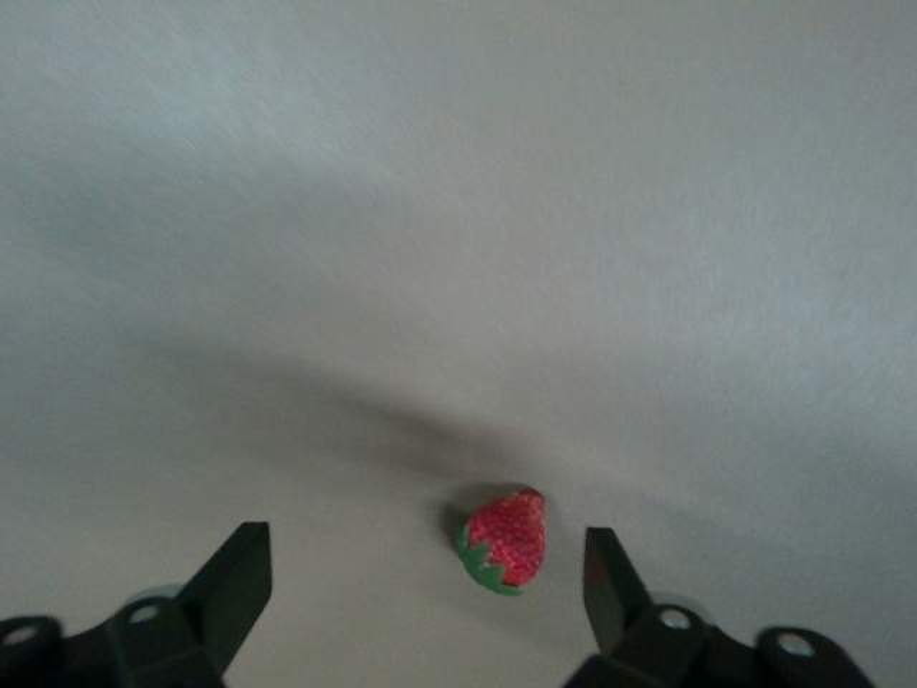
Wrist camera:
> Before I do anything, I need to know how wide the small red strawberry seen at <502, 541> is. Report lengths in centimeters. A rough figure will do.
Just about 3 cm.
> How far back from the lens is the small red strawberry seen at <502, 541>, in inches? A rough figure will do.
Roughly 7 in.
